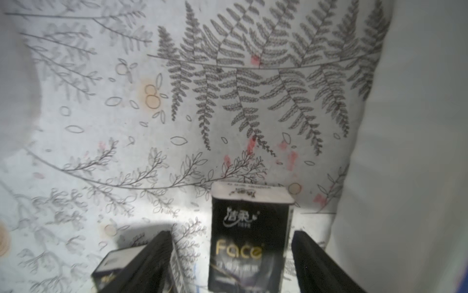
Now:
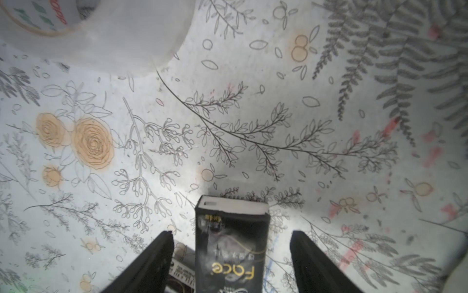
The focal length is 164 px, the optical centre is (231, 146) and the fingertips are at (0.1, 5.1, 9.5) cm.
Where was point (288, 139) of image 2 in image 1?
[172, 178]
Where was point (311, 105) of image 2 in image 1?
[179, 143]
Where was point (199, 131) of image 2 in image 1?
[87, 192]
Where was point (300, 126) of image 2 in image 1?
[178, 163]
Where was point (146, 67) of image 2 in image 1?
[11, 146]
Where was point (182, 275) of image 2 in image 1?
out of view
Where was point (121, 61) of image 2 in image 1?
out of view
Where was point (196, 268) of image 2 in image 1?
out of view
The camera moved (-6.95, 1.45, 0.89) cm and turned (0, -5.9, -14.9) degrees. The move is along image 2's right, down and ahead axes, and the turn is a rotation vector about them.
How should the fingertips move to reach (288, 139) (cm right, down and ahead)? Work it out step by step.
Match in image 1: (172, 178)
Lens distortion: small
With the camera's turn undone = (172, 178) rotated by (0, 5.9, 14.9) degrees = (184, 163)
Parallax in x = 184 - 288 = -104 px
Pixels from centre = 184 - 231 = -47 px
Depth = (focal length × move right - pixels from centre × move ahead) / parallax = (164 × (-6.95) - (-47) × 0.89) / (-104) = (-1139.8 - (-41.83)) / (-104) = -1097.97 / (-104) = 10.6 cm
Right of the camera = (x - centre x) × depth / focal length = (288 - 231) × 10.6 / 164 = 3.7 cm
Down from the camera = (y - centre y) × depth / focal length = (139 - 146) × 10.6 / 164 = -0.5 cm
Offset = (right, down, depth) - fingertips = (3.7, -0.5, 10.6) - (0.1, 5.1, 9.5) = (3.6, -5.6, 1.1) cm
Would the fingertips close on that exact spot? no
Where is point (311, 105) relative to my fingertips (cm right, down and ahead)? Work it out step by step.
Match in image 1: (179, 143)
Lens distortion: small
With the camera's turn undone = (179, 143) rotated by (0, 5.9, 14.9) degrees = (199, 132)
Parallax in x = 199 - 311 = -112 px
Pixels from centre = 199 - 231 = -32 px
Depth = (focal length × move right - pixels from centre × move ahead) / parallax = (164 × (-6.95) - (-32) × 0.89) / (-112) = (-1139.8 - (-28.48)) / (-112) = -1111.32 / (-112) = 9.9 cm
Right of the camera ≈ 4.8 cm
Down from the camera ≈ -2.3 cm
Offset = (right, down, depth) - fingertips = (4.8, -2.3, 9.9) - (0.1, 5.1, 9.5) = (4.7, -7.4, 0.4) cm
Would the fingertips close on that exact spot? no
